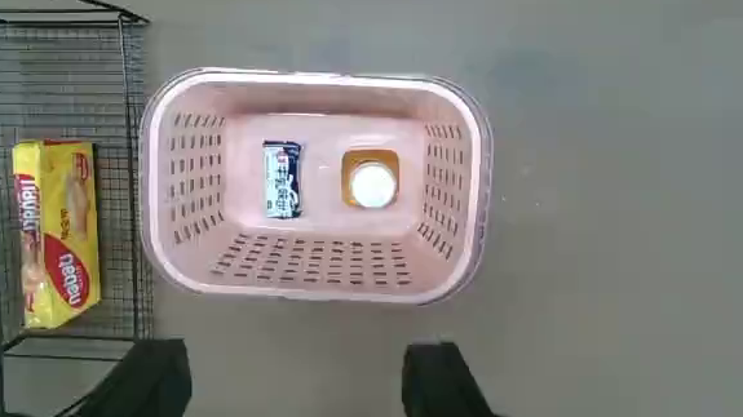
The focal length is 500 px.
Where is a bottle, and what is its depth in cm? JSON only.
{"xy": [371, 183], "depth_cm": 43.1}
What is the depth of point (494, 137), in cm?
58.4
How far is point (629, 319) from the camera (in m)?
0.606
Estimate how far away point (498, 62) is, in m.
0.572
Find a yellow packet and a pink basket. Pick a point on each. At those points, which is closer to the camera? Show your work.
Yellow packet: at (56, 230), depth: about 54.2 cm
Pink basket: at (304, 81), depth: about 42.0 cm
Compare the depths: 42.0 < 54.2
Closer: pink basket
